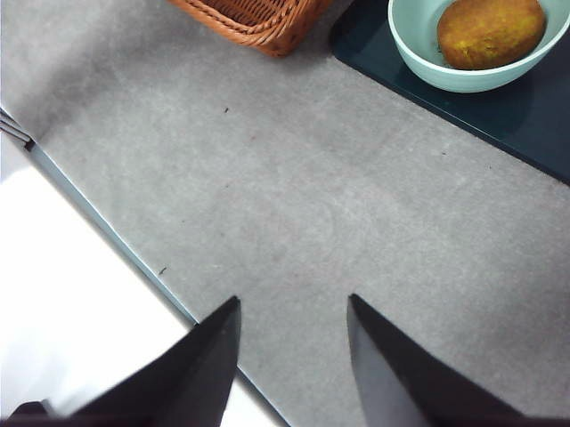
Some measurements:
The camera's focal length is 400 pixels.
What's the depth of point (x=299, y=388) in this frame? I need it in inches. 11.3 in
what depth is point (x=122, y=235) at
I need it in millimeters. 366 mm
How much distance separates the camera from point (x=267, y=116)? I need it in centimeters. 36.4 cm
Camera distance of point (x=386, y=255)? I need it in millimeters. 298 mm
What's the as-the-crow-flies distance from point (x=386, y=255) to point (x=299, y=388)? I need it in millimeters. 114 mm
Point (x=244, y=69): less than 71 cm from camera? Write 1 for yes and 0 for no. 1
